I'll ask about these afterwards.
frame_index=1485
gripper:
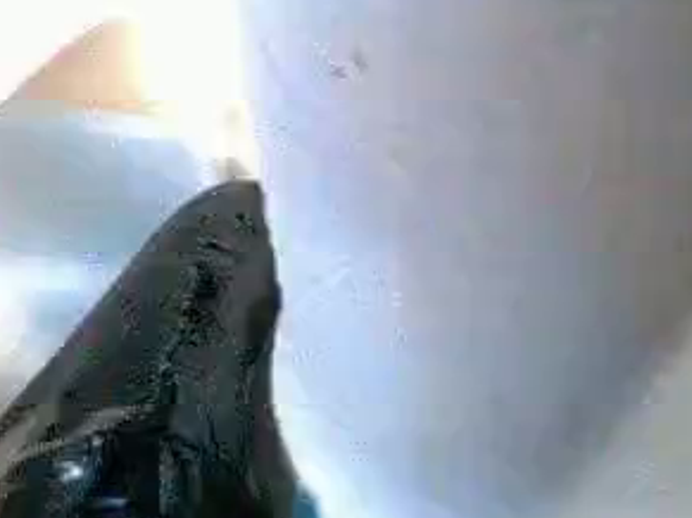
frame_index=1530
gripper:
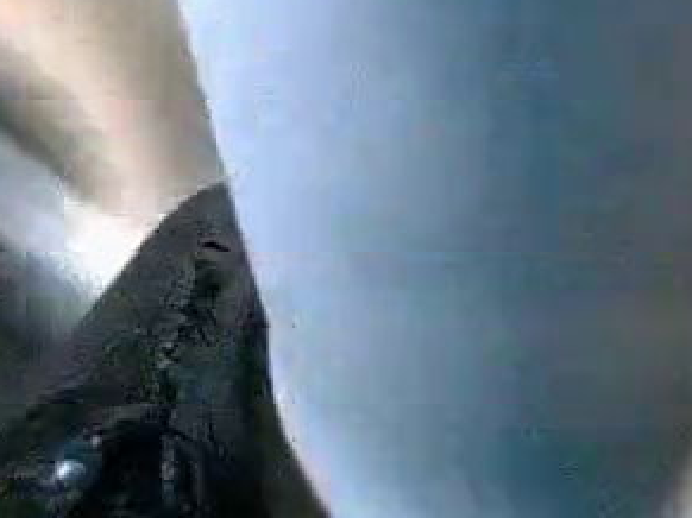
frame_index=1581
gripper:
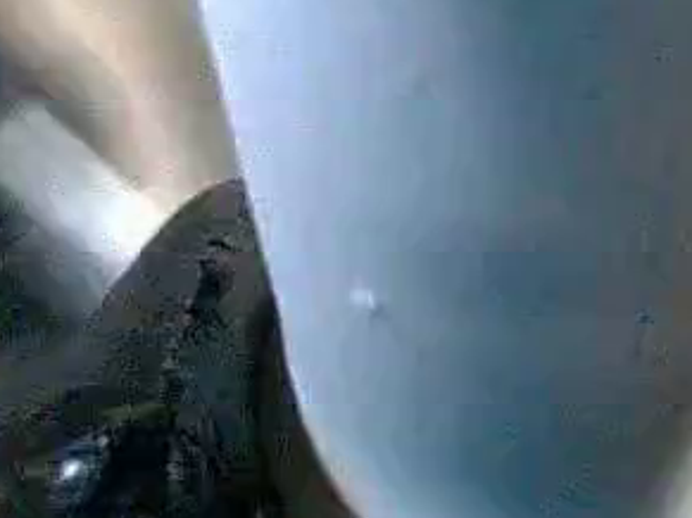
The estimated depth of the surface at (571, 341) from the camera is 60 millimeters.
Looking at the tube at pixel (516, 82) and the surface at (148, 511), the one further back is the surface at (148, 511).
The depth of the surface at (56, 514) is 64 millimeters.
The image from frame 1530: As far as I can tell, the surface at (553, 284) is 55 millimeters from the camera.
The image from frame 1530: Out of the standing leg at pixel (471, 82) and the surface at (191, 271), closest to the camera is the standing leg at pixel (471, 82).
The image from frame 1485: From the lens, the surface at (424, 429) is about 66 millimeters away.
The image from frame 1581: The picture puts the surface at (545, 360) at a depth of 62 millimeters.
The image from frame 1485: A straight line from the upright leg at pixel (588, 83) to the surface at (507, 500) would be 35 millimeters long.
